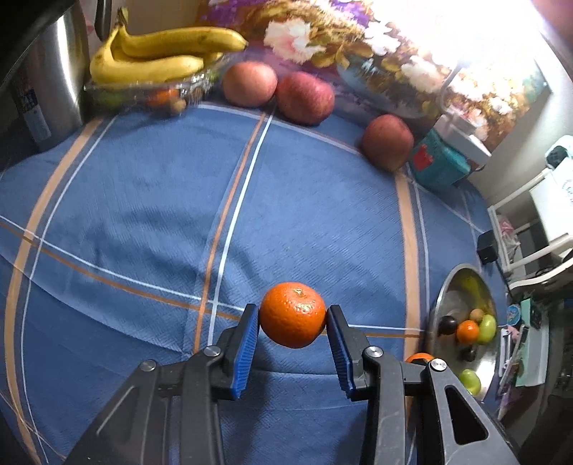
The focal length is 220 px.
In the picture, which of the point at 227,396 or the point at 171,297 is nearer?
the point at 227,396

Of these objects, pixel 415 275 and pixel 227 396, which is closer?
pixel 227 396

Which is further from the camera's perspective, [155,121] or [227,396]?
[155,121]

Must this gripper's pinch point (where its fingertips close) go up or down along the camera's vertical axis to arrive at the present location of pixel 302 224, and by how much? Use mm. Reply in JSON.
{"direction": "up", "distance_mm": 60}

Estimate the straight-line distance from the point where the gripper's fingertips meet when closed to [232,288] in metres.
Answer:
0.058

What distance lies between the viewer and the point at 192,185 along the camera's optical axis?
0.603ft

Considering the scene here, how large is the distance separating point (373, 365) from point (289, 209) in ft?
0.541

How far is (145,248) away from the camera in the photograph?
0.498 ft

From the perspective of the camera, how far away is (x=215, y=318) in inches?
6.07

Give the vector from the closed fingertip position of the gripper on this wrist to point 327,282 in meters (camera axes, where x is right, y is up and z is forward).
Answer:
(0.034, 0.007, 0.065)

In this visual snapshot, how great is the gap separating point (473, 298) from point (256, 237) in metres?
0.355

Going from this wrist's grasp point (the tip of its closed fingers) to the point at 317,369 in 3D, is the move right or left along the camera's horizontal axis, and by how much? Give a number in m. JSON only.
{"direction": "right", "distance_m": 0.024}

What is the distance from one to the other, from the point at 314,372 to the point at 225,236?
13.7 centimetres

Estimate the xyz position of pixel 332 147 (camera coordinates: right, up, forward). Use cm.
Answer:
(5.6, 13.8, 26.3)

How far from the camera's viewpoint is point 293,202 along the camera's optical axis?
0.697 feet

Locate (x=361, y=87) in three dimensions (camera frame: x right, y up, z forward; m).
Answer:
(0.111, 0.254, 0.257)

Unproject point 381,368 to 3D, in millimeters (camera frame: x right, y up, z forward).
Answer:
(32, -41, 65)

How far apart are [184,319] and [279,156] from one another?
0.620ft

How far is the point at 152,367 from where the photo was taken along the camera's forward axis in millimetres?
62

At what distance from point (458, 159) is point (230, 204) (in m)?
0.344

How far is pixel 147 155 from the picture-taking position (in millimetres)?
178

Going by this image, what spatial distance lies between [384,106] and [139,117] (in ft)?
1.185

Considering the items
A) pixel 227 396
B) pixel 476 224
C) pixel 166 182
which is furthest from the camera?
pixel 476 224

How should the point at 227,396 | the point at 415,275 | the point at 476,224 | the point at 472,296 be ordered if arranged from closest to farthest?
the point at 227,396
the point at 415,275
the point at 472,296
the point at 476,224

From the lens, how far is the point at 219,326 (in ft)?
0.501

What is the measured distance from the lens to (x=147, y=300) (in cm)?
14.0

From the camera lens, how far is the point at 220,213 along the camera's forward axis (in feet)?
0.603
